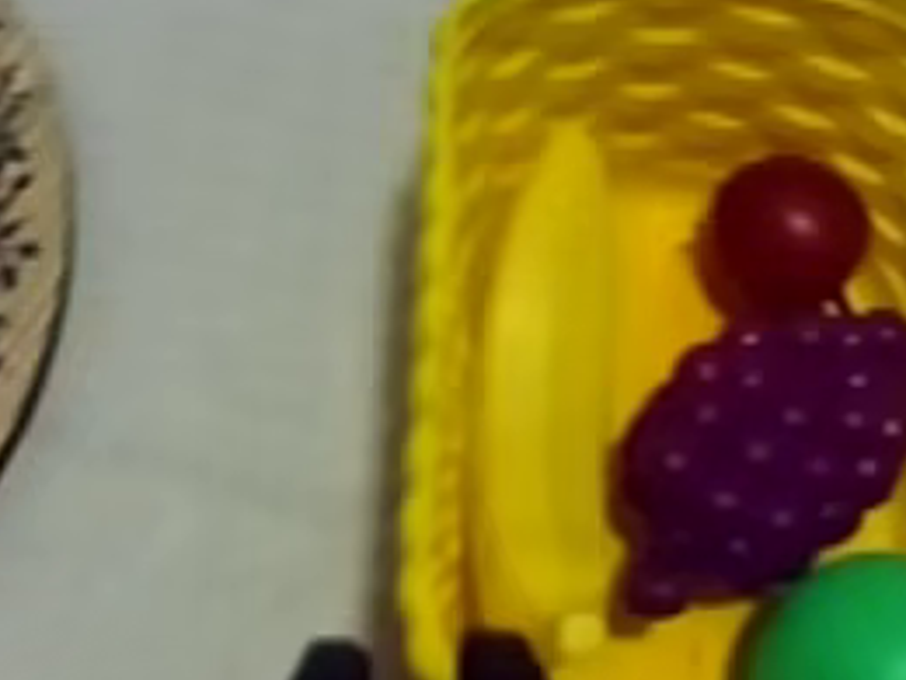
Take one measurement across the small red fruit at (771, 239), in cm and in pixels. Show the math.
Actual size ≈ 5.0 cm
Edges: (700, 263), (865, 208)
Size in pixels = √((865 − 700)² + (263 − 208)²) = 174 px
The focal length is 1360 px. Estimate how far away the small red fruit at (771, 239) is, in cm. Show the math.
Distance from the camera = focal length × actual size / size in pixels = 1360 × 5.0 / 174 = 39.1 cm
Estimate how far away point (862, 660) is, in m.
0.290
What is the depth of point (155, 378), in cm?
36.4
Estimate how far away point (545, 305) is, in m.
0.332
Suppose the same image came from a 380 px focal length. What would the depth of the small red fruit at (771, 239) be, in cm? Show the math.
Distance from the camera = focal length × actual size / size in pixels = 380 × 5.0 / 174 = 10.9 cm
